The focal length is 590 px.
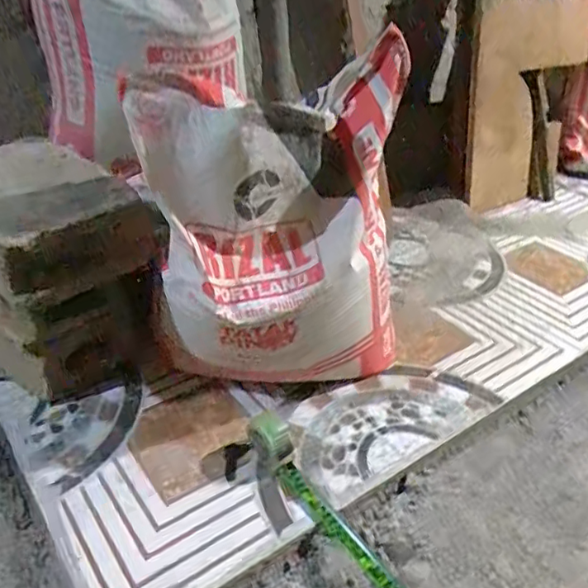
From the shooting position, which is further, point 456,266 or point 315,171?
point 456,266

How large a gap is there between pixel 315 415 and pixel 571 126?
1.156 meters

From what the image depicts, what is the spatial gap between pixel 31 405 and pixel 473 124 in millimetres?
1034

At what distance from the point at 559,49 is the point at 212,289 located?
45.30 inches

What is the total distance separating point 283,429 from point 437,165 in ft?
2.747

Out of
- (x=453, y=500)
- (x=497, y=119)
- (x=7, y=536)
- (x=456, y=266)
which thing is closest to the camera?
(x=7, y=536)

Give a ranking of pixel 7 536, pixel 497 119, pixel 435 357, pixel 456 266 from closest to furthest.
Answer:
pixel 7 536
pixel 435 357
pixel 456 266
pixel 497 119

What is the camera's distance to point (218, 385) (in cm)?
84.5

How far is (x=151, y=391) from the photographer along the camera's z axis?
85.3cm

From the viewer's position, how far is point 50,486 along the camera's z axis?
0.706 m

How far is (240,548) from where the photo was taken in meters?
0.645

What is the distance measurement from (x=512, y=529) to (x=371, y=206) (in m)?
0.440

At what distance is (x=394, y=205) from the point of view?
1339mm

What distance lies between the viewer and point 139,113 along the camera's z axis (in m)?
0.628

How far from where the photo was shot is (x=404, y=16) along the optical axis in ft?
4.481

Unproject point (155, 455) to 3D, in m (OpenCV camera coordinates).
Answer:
(-0.177, 0.206, 0.752)

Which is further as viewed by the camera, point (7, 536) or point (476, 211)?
point (476, 211)

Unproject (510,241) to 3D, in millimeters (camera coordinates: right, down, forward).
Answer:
(472, -114, 1281)

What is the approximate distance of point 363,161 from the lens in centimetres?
69.5

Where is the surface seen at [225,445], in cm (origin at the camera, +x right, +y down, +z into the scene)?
(-8.8, 19.6, 76.1)

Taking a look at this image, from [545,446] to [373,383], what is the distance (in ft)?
0.848

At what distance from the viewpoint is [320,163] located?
0.729m

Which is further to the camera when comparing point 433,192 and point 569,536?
point 433,192
